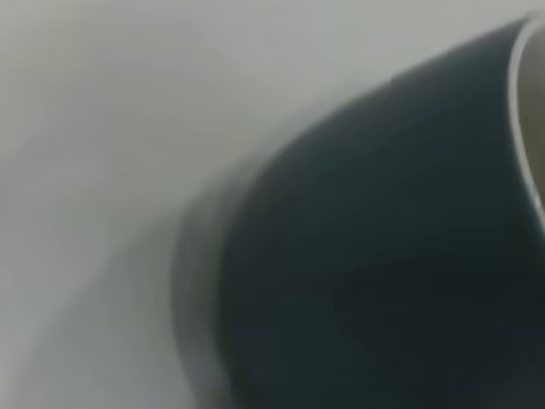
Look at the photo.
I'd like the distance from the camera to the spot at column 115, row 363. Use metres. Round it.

About 0.23 metres from the camera.

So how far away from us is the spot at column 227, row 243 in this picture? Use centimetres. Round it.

Approximately 24 centimetres.

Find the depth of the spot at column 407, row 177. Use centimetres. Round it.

Its depth is about 19 centimetres.

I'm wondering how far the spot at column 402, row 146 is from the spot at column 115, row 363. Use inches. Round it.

The distance is about 3 inches.

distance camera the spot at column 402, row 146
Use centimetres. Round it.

About 20 centimetres.

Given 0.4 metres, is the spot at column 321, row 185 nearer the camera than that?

Yep.

